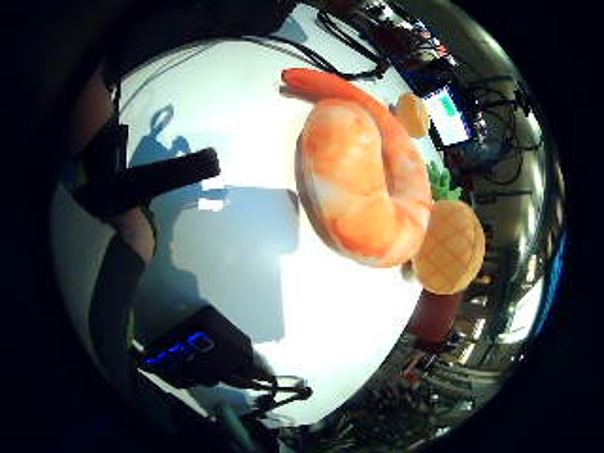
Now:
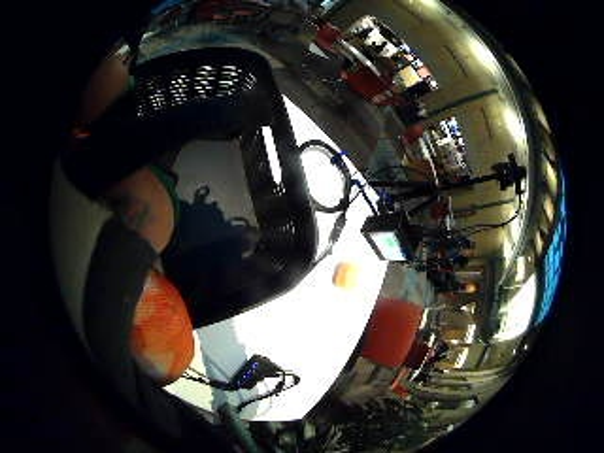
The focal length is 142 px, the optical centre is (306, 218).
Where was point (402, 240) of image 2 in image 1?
[463, 103]
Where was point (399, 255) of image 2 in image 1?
[464, 133]
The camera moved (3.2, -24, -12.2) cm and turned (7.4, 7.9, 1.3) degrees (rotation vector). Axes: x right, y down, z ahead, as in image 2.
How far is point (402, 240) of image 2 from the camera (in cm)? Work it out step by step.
In image 1: (463, 103)
Lens distortion: too large to triangulate
Depth ~ 28.4 cm
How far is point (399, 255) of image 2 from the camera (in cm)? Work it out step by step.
In image 1: (464, 133)
Lens distortion: too large to triangulate
Depth ~ 31.8 cm
